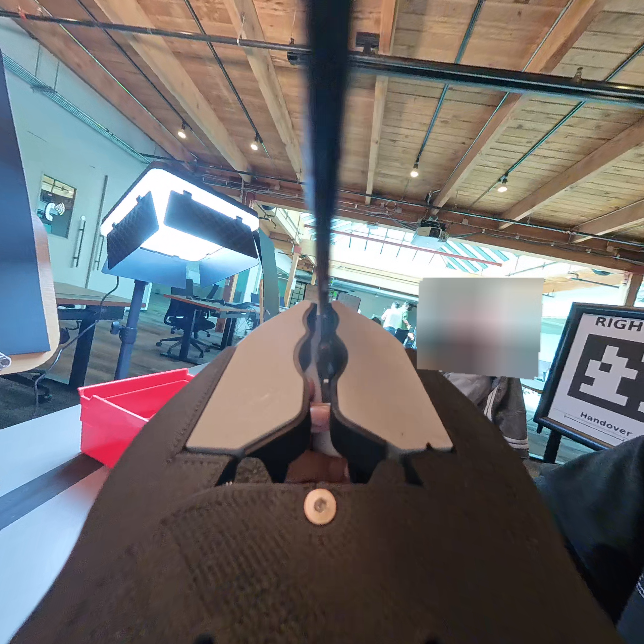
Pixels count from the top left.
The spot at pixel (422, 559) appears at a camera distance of 4 centimeters.
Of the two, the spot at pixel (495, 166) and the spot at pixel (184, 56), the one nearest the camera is the spot at pixel (184, 56).
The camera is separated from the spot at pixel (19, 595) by 24 centimeters.
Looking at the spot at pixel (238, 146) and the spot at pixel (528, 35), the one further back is the spot at pixel (238, 146).
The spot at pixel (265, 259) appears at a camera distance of 121 centimeters.
